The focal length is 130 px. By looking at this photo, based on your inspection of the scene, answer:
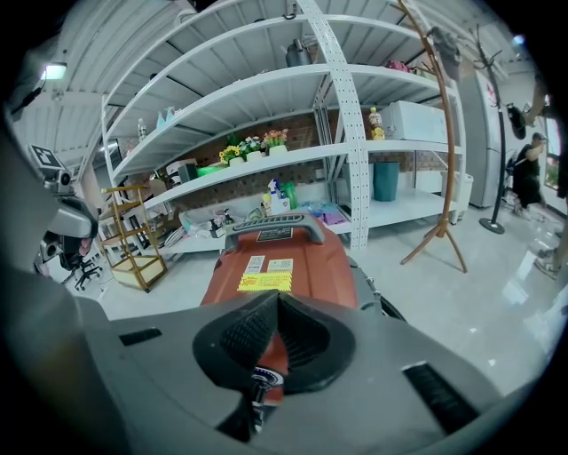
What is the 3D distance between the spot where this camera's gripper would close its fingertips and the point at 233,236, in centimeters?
11.6

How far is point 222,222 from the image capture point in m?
1.01

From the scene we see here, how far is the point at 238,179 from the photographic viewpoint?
1324mm

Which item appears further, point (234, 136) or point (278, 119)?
point (278, 119)

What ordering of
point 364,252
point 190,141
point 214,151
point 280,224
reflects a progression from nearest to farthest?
point 280,224, point 364,252, point 190,141, point 214,151

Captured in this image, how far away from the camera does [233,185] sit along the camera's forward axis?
134.9 cm

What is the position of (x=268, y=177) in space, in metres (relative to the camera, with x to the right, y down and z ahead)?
(-0.127, -0.502, 1.281)

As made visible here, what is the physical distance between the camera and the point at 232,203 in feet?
4.56

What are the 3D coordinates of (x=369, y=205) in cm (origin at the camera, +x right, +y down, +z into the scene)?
(63.9, -16.0, 86.2)

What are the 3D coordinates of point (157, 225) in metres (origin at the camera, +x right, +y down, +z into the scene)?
(-1.188, -0.025, 1.021)

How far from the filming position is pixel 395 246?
697mm

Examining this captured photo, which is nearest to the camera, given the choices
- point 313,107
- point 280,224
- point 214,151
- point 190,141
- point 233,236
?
point 280,224

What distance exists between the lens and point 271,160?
0.61 meters

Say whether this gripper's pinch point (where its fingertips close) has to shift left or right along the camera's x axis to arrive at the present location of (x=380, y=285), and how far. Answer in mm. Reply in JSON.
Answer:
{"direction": "right", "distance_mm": 461}

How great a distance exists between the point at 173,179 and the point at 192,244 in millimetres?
502

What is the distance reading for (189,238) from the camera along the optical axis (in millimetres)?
1038

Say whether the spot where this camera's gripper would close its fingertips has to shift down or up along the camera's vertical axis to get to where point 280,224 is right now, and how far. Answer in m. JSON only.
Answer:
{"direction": "up", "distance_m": 0.057}

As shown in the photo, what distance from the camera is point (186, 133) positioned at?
0.79 meters

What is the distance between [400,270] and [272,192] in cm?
84.9

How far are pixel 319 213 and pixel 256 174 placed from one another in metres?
0.84

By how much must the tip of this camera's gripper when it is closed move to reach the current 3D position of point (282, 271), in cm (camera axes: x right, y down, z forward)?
(0.9, -0.1, 4.9)

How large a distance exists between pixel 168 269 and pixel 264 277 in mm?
1349

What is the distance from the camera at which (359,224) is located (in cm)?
70.4

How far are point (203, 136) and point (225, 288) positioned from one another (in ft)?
4.54

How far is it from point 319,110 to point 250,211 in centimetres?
115.3

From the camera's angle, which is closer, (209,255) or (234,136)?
(234,136)
